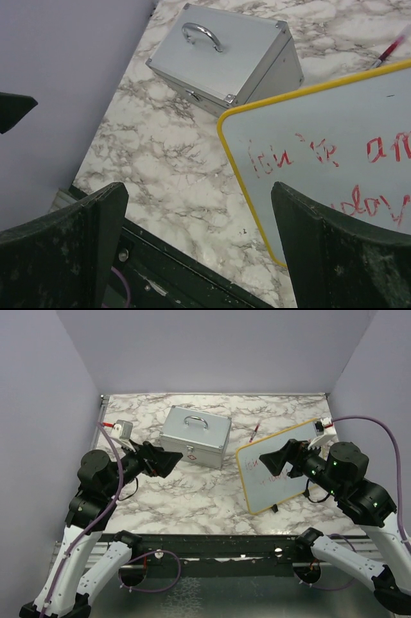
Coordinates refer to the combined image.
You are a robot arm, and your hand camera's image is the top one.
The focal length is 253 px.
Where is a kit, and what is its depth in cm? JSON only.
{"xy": [224, 58], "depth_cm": 42.6}
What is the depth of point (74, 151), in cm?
82.2
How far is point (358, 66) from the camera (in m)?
0.47
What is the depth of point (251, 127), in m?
0.28
